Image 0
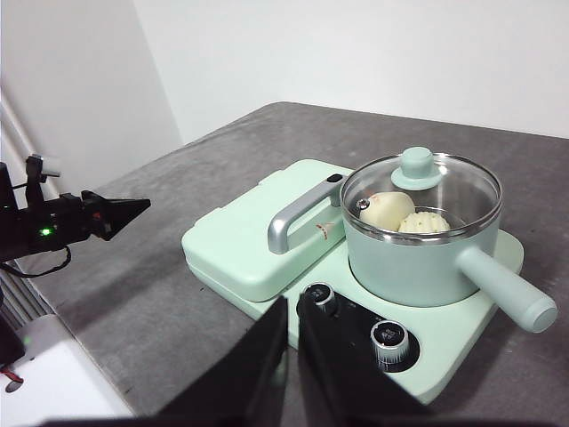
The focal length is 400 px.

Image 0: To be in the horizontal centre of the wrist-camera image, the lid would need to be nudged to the left.
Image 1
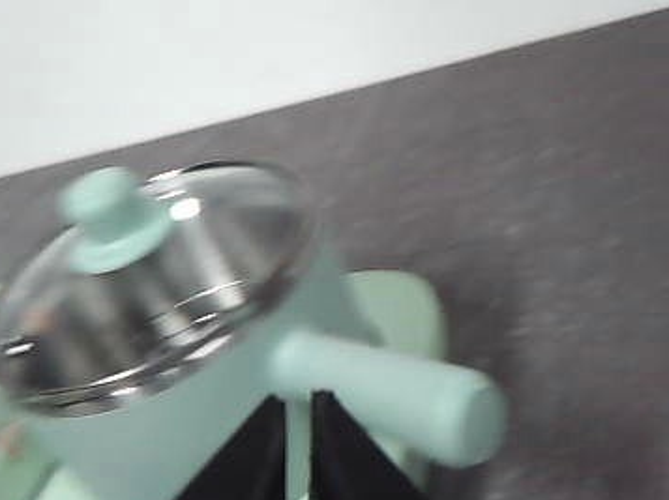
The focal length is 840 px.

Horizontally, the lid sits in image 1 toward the left.
